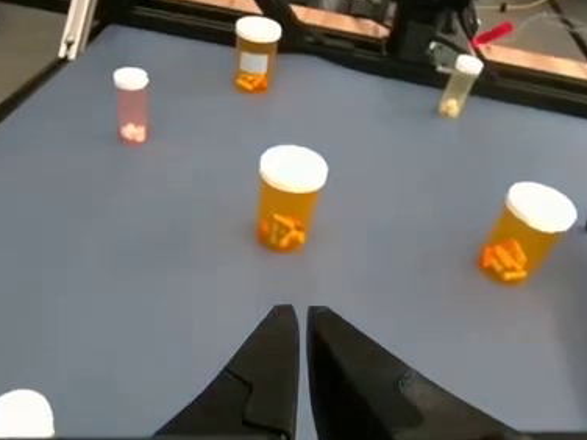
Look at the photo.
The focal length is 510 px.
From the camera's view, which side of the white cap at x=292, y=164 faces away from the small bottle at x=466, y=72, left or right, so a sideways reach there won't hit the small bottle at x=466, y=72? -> left
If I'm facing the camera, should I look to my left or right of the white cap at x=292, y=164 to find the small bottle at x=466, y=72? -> left
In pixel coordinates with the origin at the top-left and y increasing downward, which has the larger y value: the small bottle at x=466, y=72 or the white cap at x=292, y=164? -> the white cap
